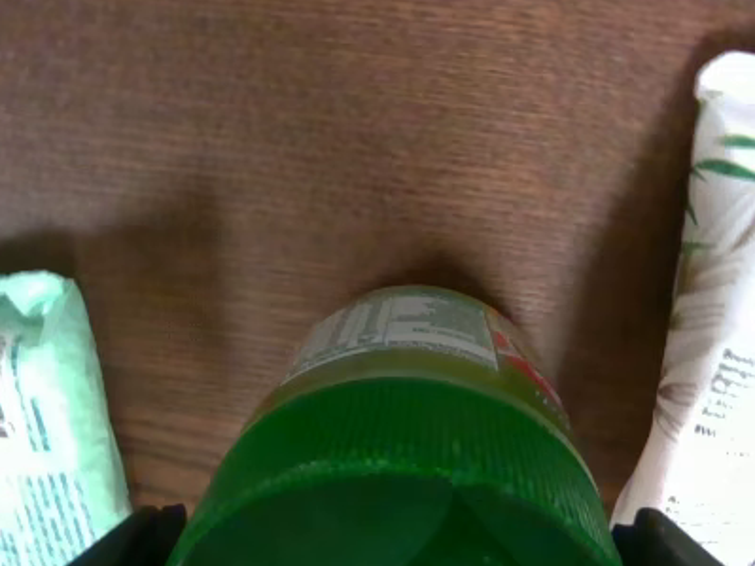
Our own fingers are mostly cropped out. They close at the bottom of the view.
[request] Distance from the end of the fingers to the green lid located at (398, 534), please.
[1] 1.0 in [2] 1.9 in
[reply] 1
